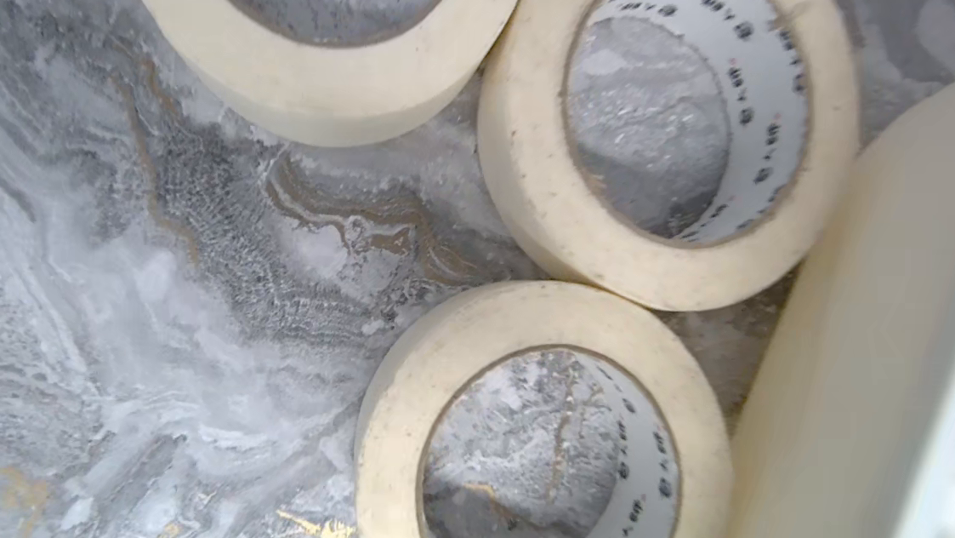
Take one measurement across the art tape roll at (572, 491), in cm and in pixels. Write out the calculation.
Real size ≈ 11.2 cm
Opposite edges: (356, 491), (730, 491)
Size in the image = 730 − 356 = 374 px
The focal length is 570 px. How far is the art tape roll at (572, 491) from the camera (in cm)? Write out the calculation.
Depth = focal length × real size / size in the image = 570 × 11.2 / 374 = 17.1 cm
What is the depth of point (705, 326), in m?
0.210
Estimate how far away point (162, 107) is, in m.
0.183
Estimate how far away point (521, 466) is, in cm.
20.1
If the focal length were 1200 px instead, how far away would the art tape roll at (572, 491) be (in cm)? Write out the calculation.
Depth = focal length × real size / size in the image = 1200 × 11.2 / 374 = 35.9 cm
